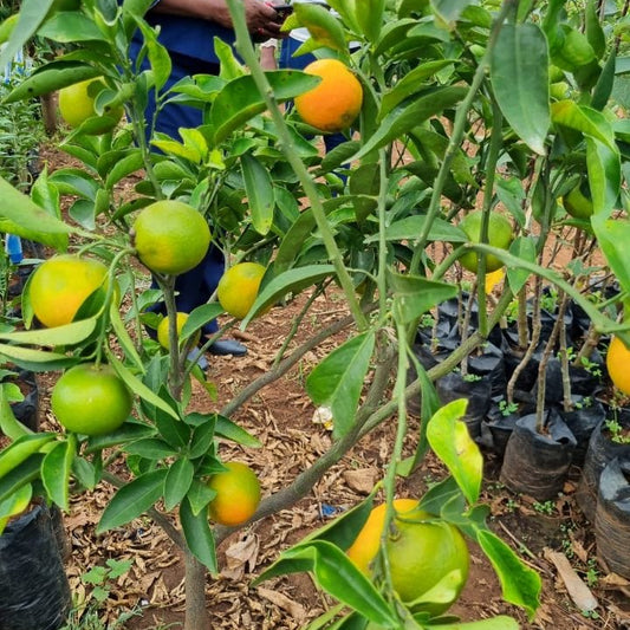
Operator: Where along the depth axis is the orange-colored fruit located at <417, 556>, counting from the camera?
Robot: Approximately 0.719m.
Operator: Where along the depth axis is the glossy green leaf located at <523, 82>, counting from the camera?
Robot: Approximately 0.729m.
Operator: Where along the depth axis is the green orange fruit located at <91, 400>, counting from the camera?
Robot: Approximately 0.823m.
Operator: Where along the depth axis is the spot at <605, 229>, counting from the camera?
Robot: Approximately 0.756m.
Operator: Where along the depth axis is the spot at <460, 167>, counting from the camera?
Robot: Approximately 0.937m.
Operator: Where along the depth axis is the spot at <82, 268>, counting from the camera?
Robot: Approximately 0.851m.
